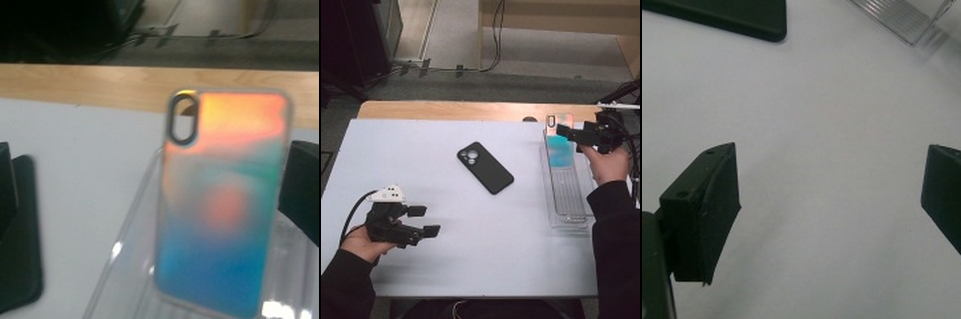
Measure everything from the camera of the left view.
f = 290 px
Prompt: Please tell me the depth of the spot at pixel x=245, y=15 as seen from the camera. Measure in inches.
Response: 57.9

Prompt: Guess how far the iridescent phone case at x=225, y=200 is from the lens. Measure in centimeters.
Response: 17.8

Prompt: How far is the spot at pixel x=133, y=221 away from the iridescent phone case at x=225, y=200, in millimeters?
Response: 102

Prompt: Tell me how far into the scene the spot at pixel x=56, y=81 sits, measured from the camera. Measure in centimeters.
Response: 44.6

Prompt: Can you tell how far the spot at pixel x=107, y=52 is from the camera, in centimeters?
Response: 161.3

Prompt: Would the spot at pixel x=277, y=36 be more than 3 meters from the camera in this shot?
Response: no

